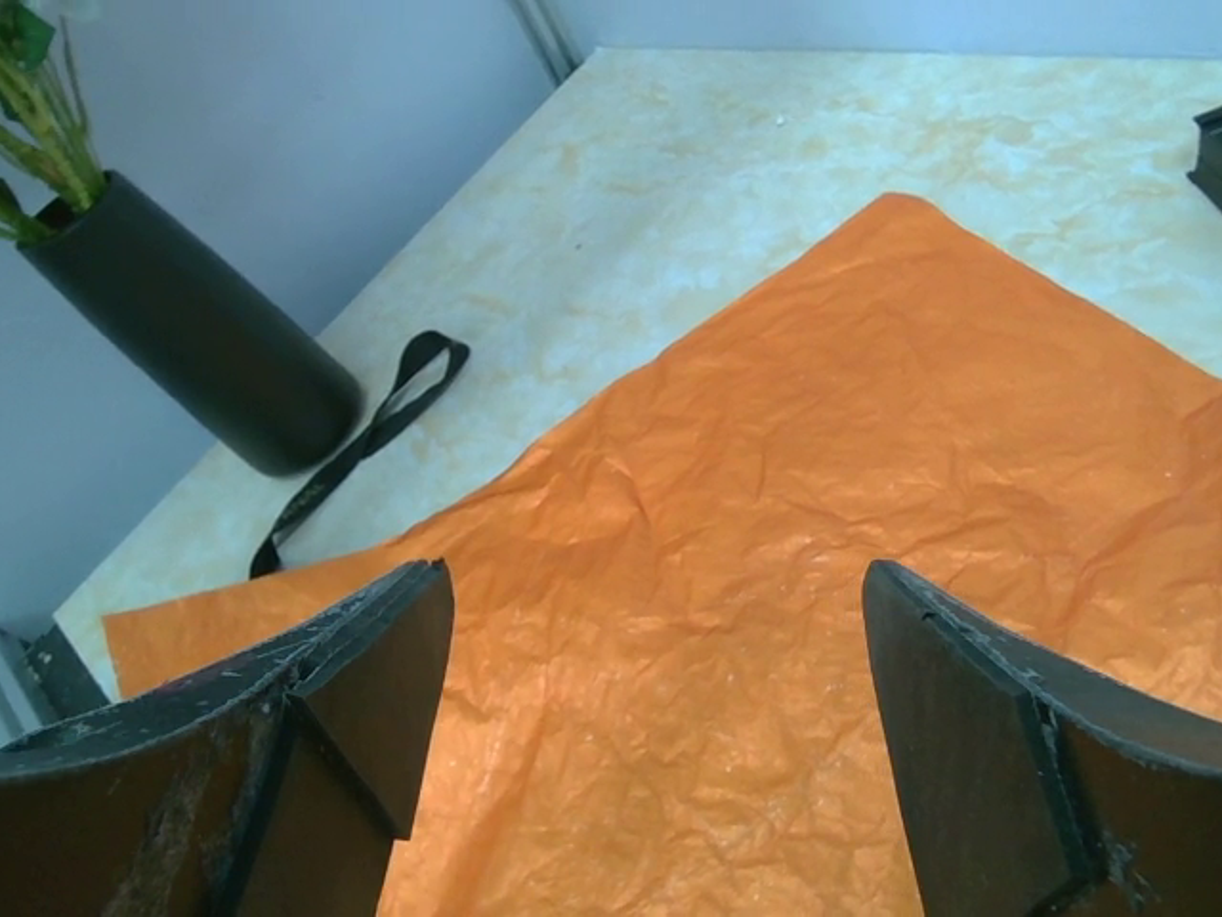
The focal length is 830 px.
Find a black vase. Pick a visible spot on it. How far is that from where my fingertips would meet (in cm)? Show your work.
Where the fingertips would meet: at (650, 578), depth ≈ 14.9 cm
Black vase: at (163, 297), depth ≈ 49.6 cm
Ahead = object depth − fingertip depth = 49.6 − 14.9 = 34.7 cm
Right of the fingertips ≈ -30.5 cm
Down from the fingertips ≈ -12.2 cm
Straight-line distance = √(ahead² + right² + down²) = √(34.7² + (-30.5)² + (-12.2)²) = 47.8 cm
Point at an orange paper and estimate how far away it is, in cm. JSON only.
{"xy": [911, 411], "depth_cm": 43.6}
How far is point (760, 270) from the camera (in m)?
0.548
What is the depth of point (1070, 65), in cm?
55.2
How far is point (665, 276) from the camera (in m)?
0.582
